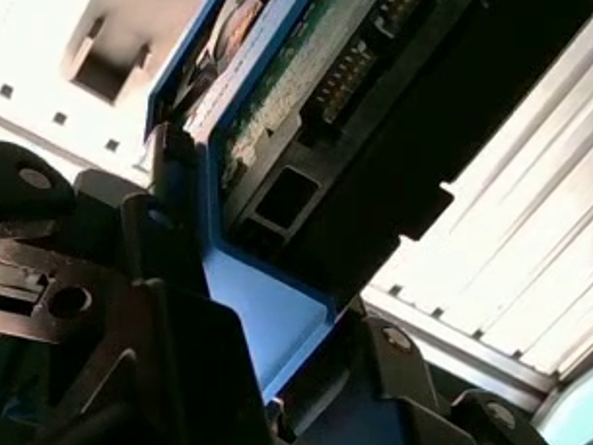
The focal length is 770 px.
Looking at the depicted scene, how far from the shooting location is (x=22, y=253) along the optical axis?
10.8 centimetres

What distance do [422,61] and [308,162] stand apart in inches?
0.88

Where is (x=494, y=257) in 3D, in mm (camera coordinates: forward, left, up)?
(596, -143, -27)

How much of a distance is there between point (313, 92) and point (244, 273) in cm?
3.1

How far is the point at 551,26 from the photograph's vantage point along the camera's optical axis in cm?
11.4

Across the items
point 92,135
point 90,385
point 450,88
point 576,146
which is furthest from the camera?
point 576,146

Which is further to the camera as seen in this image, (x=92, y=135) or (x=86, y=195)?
(x=92, y=135)

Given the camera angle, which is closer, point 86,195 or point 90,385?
point 90,385

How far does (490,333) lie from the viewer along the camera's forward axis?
24.75 inches

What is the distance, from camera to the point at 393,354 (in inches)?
5.01

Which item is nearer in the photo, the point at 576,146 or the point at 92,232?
the point at 92,232

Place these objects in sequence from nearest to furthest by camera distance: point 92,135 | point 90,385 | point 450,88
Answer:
point 90,385 → point 450,88 → point 92,135

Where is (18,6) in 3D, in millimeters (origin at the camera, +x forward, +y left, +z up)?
(474, 176, 138)

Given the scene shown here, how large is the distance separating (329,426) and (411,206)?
0.038 m

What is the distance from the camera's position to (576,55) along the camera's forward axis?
531 millimetres

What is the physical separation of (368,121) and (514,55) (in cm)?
2.2

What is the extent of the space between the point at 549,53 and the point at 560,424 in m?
0.568

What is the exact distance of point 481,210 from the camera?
0.577 meters

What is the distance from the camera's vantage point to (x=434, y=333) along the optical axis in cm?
62.4

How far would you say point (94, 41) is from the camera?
467 millimetres

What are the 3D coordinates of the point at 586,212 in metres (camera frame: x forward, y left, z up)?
(0.585, -0.202, 0.006)

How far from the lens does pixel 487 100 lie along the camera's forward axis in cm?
11.9

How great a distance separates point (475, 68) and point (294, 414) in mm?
64
